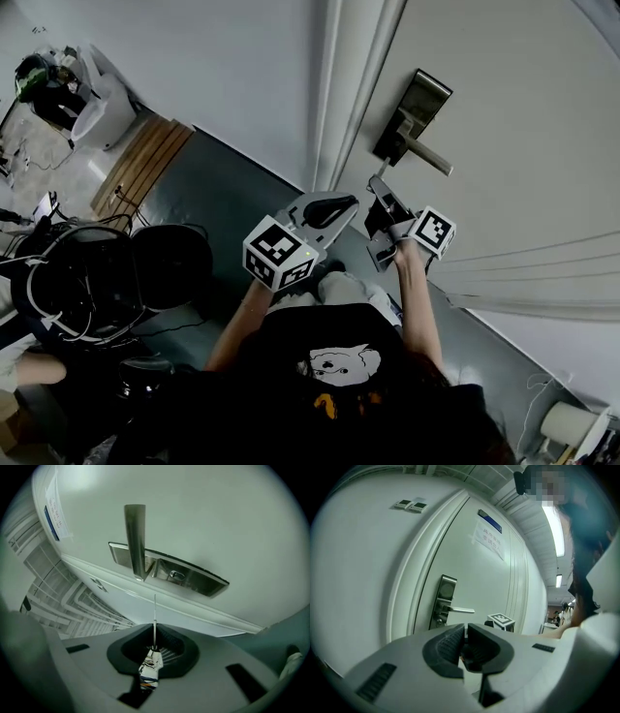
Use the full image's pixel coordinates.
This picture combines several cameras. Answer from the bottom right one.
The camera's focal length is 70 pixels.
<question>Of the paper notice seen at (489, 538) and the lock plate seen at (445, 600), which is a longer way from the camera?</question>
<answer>paper notice</answer>
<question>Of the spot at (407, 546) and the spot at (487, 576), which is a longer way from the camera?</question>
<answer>spot at (487, 576)</answer>
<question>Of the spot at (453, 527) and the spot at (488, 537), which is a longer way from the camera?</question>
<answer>spot at (488, 537)</answer>
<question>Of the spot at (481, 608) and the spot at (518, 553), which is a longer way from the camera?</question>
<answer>spot at (518, 553)</answer>
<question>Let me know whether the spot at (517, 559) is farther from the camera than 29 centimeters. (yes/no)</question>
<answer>yes</answer>
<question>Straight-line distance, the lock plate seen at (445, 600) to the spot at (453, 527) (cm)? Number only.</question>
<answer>40.1</answer>
